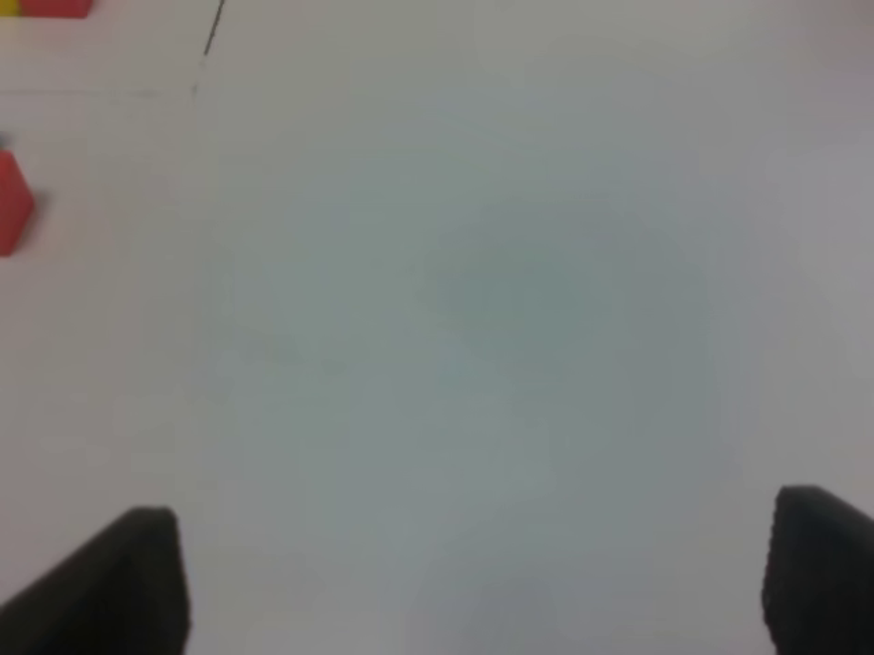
Determine if the end effector, advanced 50 cm along its pointing direction, would still be short of the red cube @ (x=11, y=204).
1: Yes
2: No
2: No
Does the red cube @ (x=11, y=204) lie left or right of the jaws?
1: right
2: left
2: left
